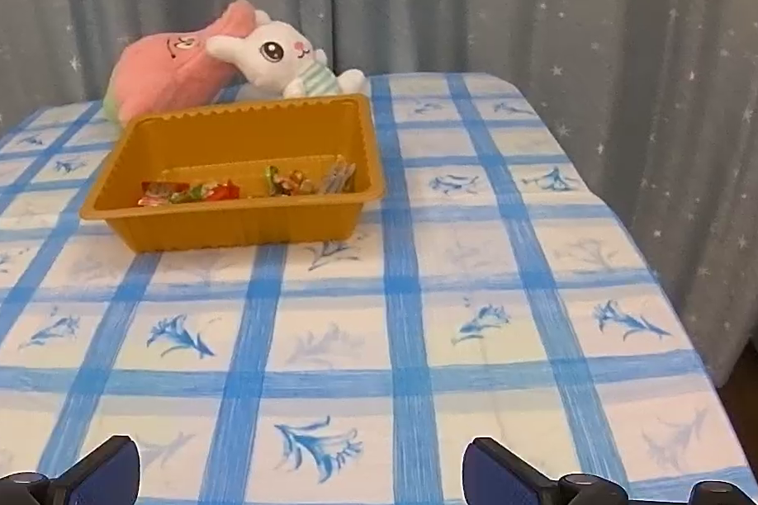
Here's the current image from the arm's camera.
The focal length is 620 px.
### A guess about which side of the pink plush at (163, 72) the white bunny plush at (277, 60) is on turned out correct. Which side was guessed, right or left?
right

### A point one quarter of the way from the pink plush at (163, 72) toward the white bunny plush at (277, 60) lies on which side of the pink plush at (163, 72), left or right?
right

